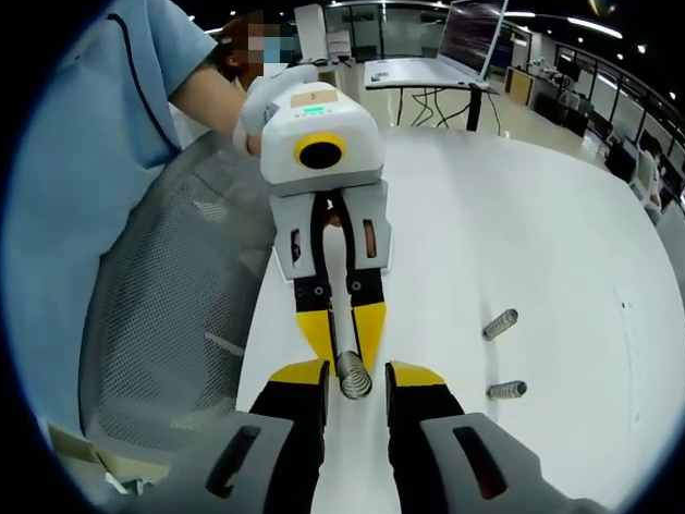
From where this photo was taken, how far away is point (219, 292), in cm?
26.8

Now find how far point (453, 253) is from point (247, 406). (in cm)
30.0

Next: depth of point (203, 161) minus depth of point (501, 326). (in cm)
9.5

